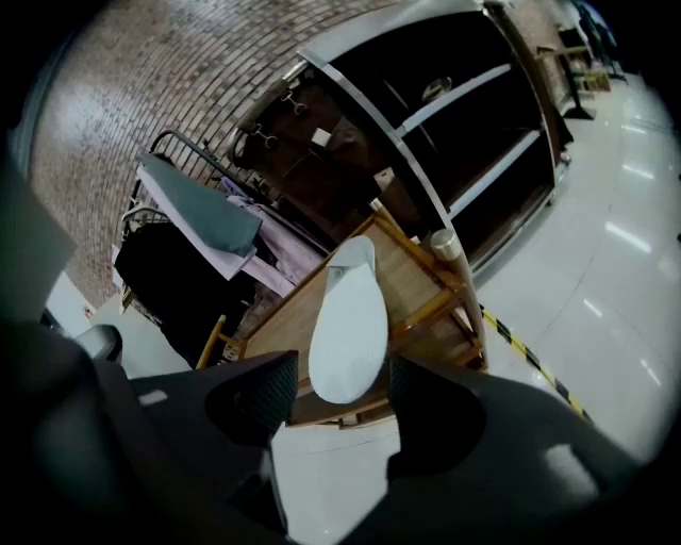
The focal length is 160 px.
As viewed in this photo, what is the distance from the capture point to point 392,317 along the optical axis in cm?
17.0

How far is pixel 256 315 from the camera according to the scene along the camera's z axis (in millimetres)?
921

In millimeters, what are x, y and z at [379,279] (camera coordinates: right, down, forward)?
(52, 12, 229)

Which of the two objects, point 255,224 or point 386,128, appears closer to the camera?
point 386,128

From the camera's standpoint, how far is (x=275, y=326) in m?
0.424

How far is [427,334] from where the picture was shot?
1.121 ft

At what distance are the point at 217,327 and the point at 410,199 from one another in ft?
2.518

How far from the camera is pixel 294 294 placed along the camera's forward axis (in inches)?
17.46

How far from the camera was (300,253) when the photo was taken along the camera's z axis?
1.614 feet

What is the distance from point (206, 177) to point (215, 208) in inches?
22.46

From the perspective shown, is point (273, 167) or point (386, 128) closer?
point (386, 128)

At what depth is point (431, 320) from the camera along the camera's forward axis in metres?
0.134

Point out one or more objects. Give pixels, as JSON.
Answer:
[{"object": "slipper", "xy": [346, 318]}]

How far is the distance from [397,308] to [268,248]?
1.642 feet

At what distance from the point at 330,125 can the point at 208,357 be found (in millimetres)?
758

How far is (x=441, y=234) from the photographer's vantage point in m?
0.134

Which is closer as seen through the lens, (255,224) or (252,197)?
(255,224)

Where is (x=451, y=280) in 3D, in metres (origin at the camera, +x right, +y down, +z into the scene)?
(0.101, 0.009, 0.133)
